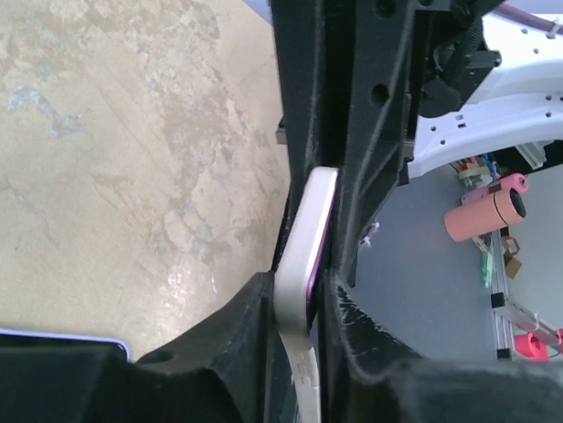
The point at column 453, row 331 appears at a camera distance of 0.639 meters.
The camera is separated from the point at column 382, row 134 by 0.190 meters.
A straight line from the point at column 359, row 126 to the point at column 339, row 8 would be 0.050 meters long.
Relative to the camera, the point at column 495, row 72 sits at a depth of 0.279 meters.
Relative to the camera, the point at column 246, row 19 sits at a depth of 0.595 meters.
